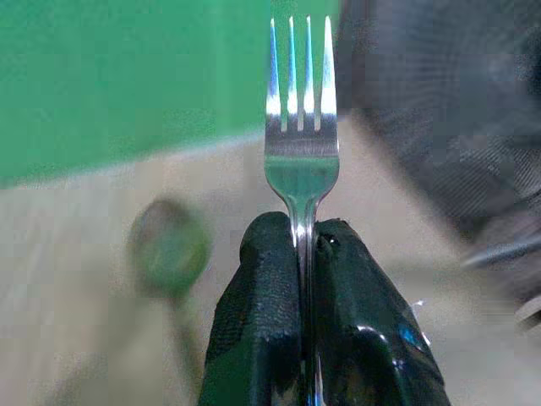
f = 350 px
Tell me the distance from the viewpoint to the fork near x=301, y=127. Use cm. Answer in a sentence.

Looking through the camera, the fork near x=301, y=127 is about 11.5 cm away.

Checking: how far is the spot at x=122, y=326 from my camera right now in cm? Answer in a sentence.

The spot at x=122, y=326 appears at a camera distance of 18.2 cm.

What's the camera's distance to the spot at x=499, y=47 in cm? Answer in a sentence.

The photo places the spot at x=499, y=47 at a depth of 33.6 cm.

which is deeper the spot at x=500, y=47 or the spot at x=58, y=182
Answer in a sentence.

Of the spot at x=500, y=47 and the spot at x=58, y=182, the more remote from the camera is the spot at x=500, y=47.

